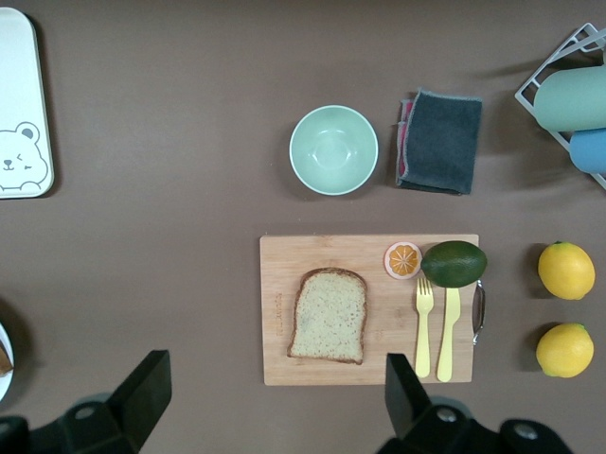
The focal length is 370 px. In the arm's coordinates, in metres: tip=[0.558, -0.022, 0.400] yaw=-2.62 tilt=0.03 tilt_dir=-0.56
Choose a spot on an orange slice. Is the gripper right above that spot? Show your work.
Orange slice: at (402, 255)
Going straight down, the gripper lands at: (299, 245)
Error right in the image ≈ 0.155 m
Error up in the image ≈ -0.017 m
Image right, in the arm's axes = (cos(yaw), sin(yaw)) = (cos(-2.62), sin(-2.62)) = (-0.867, -0.498)
Image up, in the arm's axes = (-sin(yaw), cos(yaw)) = (0.498, -0.867)
Move = error right × image right + error up × image up = 0.155 × (-0.867, -0.498) + (-0.017) × (0.498, -0.867) = (-0.143, -0.062) m
Target = tip + move = (0.558, -0.022) + (-0.143, -0.062) = (0.415, -0.084) m
Distance to move = √((-0.143)² + (-0.062)²) = 0.156 m
Lined up (within 0.02 m)? 0.156 ≥ 0.02, so no
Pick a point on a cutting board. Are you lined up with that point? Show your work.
Cutting board: at (287, 255)
Going straight down, the gripper lands at: (299, 245)
Error right in the image ≈ -0.018 m
Error up in the image ≈ -0.016 m
Image right, in the arm's axes = (cos(yaw), sin(yaw)) = (cos(-2.62), sin(-2.62)) = (-0.867, -0.498)
Image up, in the arm's axes = (-sin(yaw), cos(yaw)) = (0.498, -0.867)
Move = error right × image right + error up × image up = -0.018 × (-0.867, -0.498) + (-0.016) × (0.498, -0.867) = (0.008, 0.023) m
Target = tip + move = (0.558, -0.022) + (0.008, 0.023) = (0.566, 0.001) m
Distance to move = √(0.008² + 0.023²) = 0.024 m
Lined up (within 0.02 m)? 0.024 ≥ 0.02, so no
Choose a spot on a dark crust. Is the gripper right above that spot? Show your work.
Dark crust: at (312, 273)
Going straight down, the gripper lands at: (299, 245)
Error right in the image ≈ 0.020 m
Error up in the image ≈ -0.041 m
Image right, in the arm's axes = (cos(yaw), sin(yaw)) = (cos(-2.62), sin(-2.62)) = (-0.867, -0.498)
Image up, in the arm's axes = (-sin(yaw), cos(yaw)) = (0.498, -0.867)
Move = error right × image right + error up × image up = 0.020 × (-0.867, -0.498) + (-0.041) × (0.498, -0.867) = (-0.038, 0.026) m
Target = tip + move = (0.558, -0.022) + (-0.038, 0.026) = (0.520, 0.004) m
Distance to move = √((-0.038)² + 0.026²) = 0.046 m
Lined up (within 0.02 m)? 0.046 ≥ 0.02, so no
